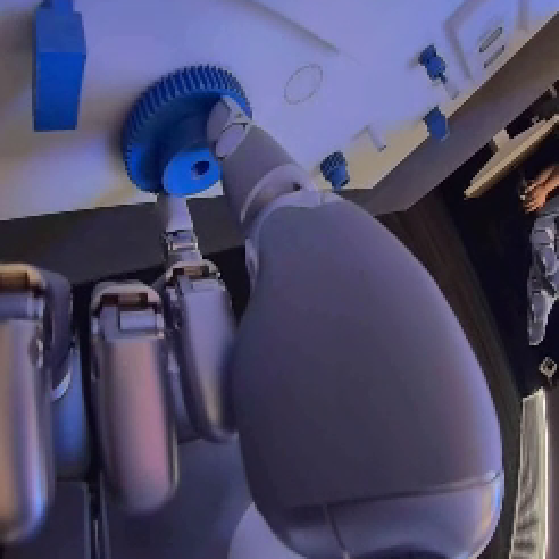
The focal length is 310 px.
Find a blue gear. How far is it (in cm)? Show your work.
Pixel: (182, 130)
Opposite edges: (152, 192), (211, 66)
Size in the image = √((211 - 152)² + (192 - 66)²) = 139 px
Physical size ≈ 5.5 cm
Depth = focal length · physical size / size in the image = 310 · 5.5 / 139 = 12.3 cm
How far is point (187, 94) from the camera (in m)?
0.11
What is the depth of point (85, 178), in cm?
12.9
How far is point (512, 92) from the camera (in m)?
0.34
